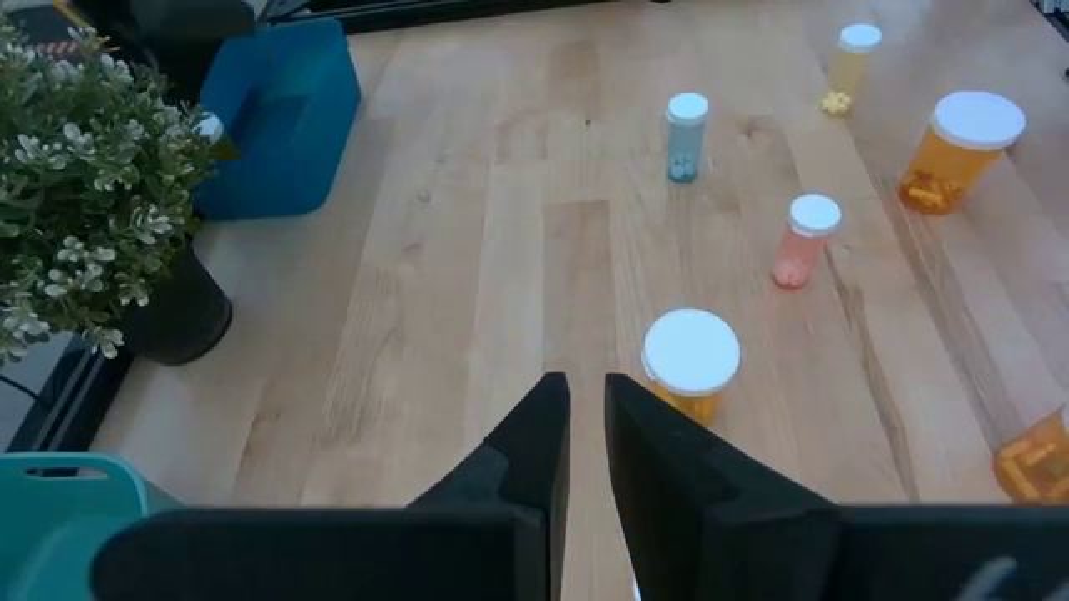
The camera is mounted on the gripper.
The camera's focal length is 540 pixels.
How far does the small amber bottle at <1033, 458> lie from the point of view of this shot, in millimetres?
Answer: 247
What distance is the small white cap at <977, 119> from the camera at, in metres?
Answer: 0.314
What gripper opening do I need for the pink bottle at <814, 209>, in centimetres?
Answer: 2.3
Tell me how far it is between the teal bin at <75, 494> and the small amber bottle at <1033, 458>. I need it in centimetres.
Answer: 48.5
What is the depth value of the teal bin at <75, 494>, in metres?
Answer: 0.293
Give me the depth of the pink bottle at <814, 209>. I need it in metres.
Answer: 0.300
